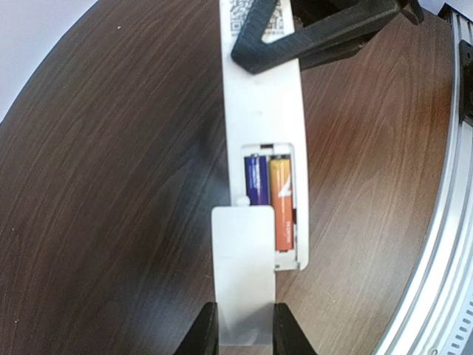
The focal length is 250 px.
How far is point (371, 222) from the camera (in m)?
0.230
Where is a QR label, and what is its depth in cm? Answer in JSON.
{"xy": [276, 22], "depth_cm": 10.0}
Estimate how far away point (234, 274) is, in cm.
8.8
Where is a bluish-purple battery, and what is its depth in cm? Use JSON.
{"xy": [255, 163], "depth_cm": 10.9}
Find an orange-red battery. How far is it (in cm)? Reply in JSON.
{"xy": [279, 166], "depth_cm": 10.9}
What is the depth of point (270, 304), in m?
0.087
